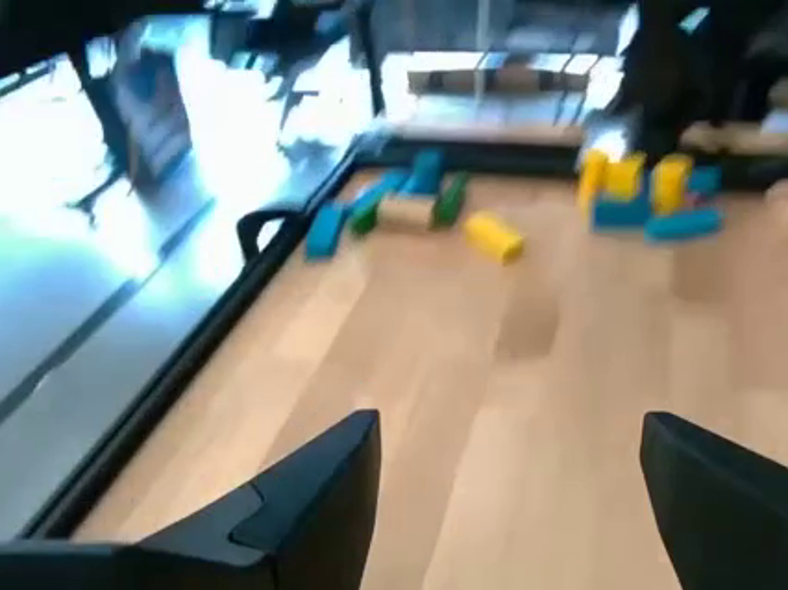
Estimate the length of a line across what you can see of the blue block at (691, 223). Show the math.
True span: about 7.4 cm
Edge pixels: (645, 232), (720, 219)
Span in pixels = sqrt((720 - 645)^2 + (232 - 219)^2) = 76 px
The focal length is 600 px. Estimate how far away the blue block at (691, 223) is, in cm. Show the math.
Depth = focal length * true span / span in pixels = 600 * 7.4 / 76 = 58.4 cm
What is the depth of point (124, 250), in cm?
227.5
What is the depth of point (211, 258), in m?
2.197
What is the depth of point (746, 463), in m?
0.083
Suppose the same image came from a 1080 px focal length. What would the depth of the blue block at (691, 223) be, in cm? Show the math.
Depth = focal length * true span / span in pixels = 1080 * 7.4 / 76 = 105.2 cm
